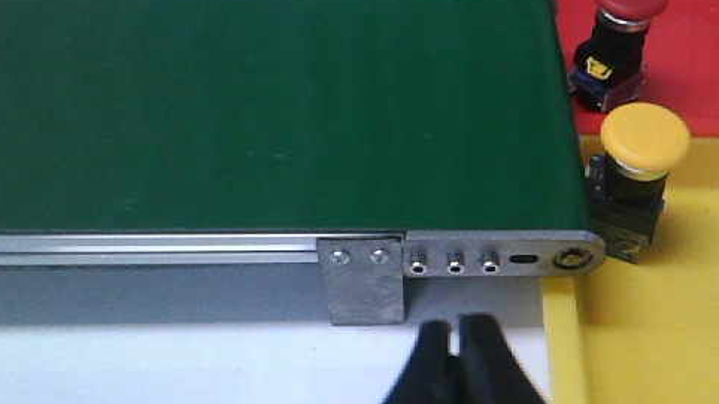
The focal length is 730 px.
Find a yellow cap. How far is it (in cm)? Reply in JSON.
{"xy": [646, 139], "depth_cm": 31.0}
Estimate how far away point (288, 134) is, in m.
0.312
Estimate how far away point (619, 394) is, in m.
0.320
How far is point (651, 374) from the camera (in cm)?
32.7
